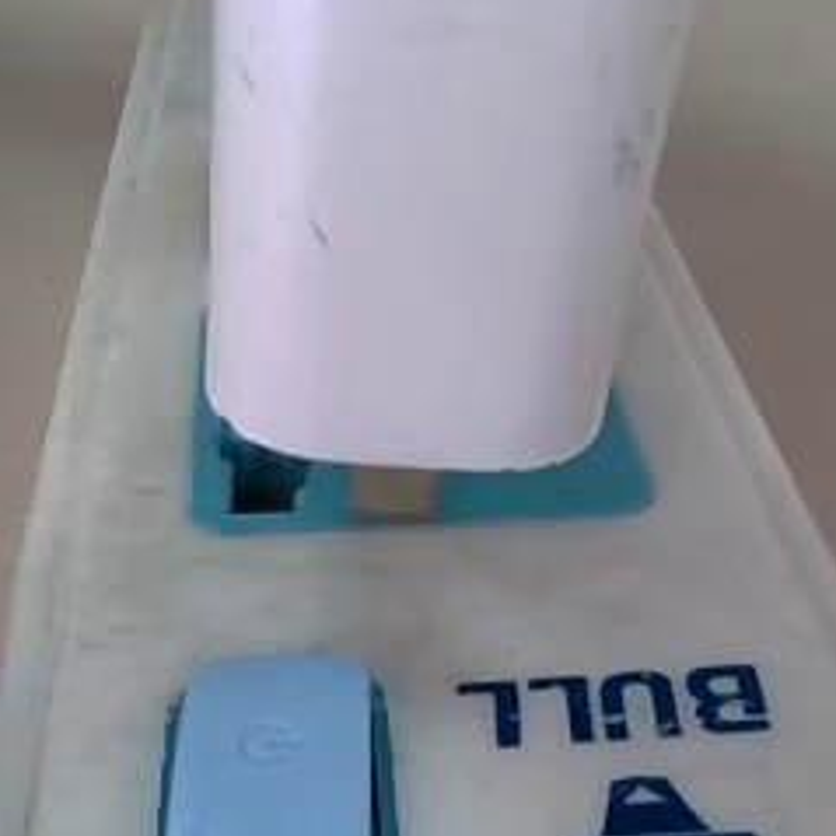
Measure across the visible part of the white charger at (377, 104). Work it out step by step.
Real size ≈ 2.3 cm
Endpoints: (215, 102), (670, 109)
Size in the image = sqrt((670 - 215)^2 + (109 - 102)^2) = 455 px
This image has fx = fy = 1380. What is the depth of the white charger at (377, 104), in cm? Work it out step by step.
Depth = focal length * real size / size in the image = 1380 * 2.3 / 455 = 7.0 cm
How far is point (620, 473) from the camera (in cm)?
9.5
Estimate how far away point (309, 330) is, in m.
0.078
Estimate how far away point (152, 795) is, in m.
0.075
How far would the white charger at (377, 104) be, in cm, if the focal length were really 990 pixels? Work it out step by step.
Depth = focal length * real size / size in the image = 990 * 2.3 / 455 = 5.0 cm
